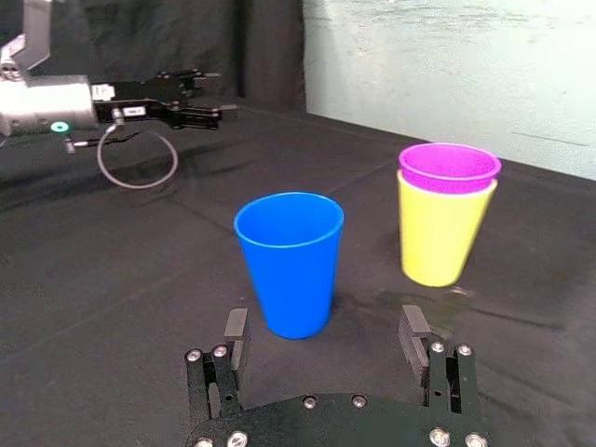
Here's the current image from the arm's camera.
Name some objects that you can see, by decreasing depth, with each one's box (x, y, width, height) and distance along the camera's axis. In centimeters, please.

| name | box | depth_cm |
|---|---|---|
| purple plastic cup | [399, 143, 103, 52] | 27.5 |
| blue plastic cup | [235, 192, 110, 147] | 26.1 |
| yellow plastic cup | [397, 170, 100, 117] | 24.4 |

